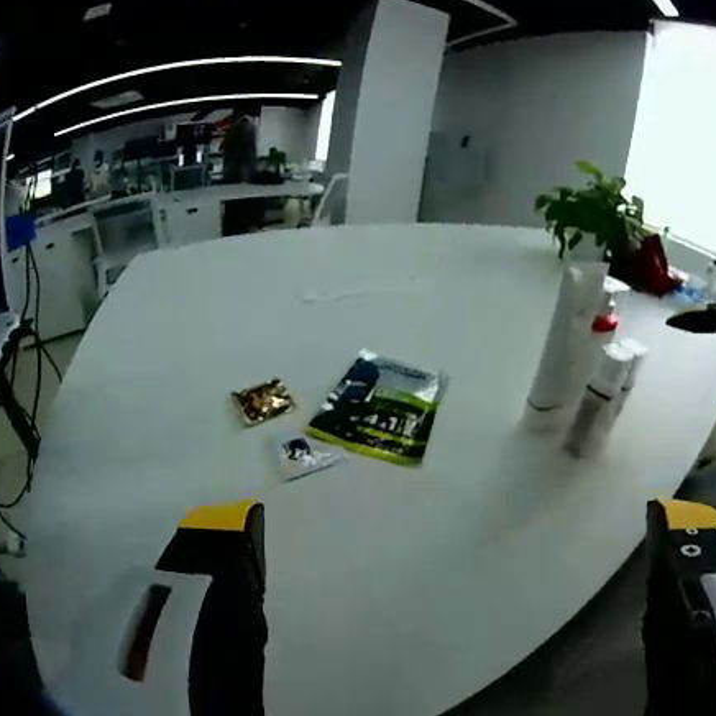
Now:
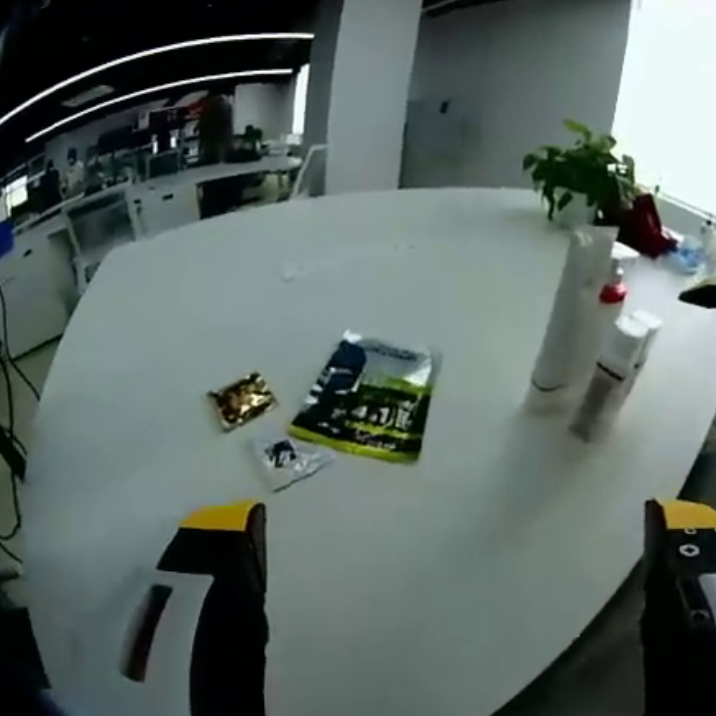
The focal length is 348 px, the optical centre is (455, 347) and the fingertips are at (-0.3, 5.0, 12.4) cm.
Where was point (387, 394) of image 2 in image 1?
[396, 405]
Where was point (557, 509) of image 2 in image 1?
[547, 515]
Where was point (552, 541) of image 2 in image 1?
[541, 543]
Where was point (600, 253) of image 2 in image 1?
[592, 286]
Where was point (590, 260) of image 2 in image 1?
[582, 292]
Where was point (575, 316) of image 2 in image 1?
[568, 342]
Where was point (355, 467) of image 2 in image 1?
[364, 466]
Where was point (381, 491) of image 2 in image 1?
[386, 492]
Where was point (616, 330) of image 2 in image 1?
[604, 355]
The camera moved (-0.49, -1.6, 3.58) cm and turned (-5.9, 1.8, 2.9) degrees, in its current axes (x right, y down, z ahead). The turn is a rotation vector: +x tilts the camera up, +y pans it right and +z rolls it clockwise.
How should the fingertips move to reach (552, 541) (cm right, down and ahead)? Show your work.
Match in image 1: (541, 543)
Lens distortion: large, but it mostly cancels out here
Without the rotation = (541, 543) rotated by (5.9, -1.8, -2.9) degrees = (534, 493)
Disparity in y = 493 - 541 = -48 px
Pixels from centre = 493 - 347 = 146 px
Depth = (focal length × move down - pixels from centre × move ahead) / disparity = (348 × (-1.6) - 146 × 3.58) / (-48) = (-556.8 - 522.68) / (-48) = -1079.48 / (-48) = 22.5 cm
Right of the camera ≈ 7.3 cm
Down from the camera ≈ 14.6 cm
Offset = (right, down, depth) - fingertips = (7.3, 14.6, 22.5) - (-0.3, 5.0, 12.4) = (7.6, 9.6, 10.1) cm
If I closed now, would that point be between the fingertips? no
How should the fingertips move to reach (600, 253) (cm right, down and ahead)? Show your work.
Match in image 1: (592, 286)
Lens distortion: too large to triangulate
Estimated depth ≈ 25.4 cm
Right of the camera ≈ 11.6 cm
Down from the camera ≈ -7.4 cm
Offset = (right, down, depth) - fingertips = (11.6, -7.4, 25.4) - (-0.3, 5.0, 12.4) = (11.9, -12.4, 13.0) cm
If I closed now, would that point be between the fingertips? no
